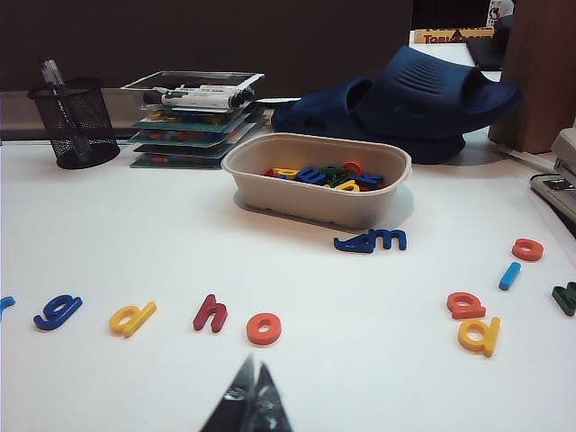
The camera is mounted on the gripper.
**gripper axis vs the tray located at (x=314, y=193): inside 50 mm?
(1) No
(2) Yes**
(1) No

**Looking down the gripper's axis, how far ahead of the tips is the tray located at (x=314, y=193)?
(1) 265 mm
(2) 443 mm**
(1) 265 mm

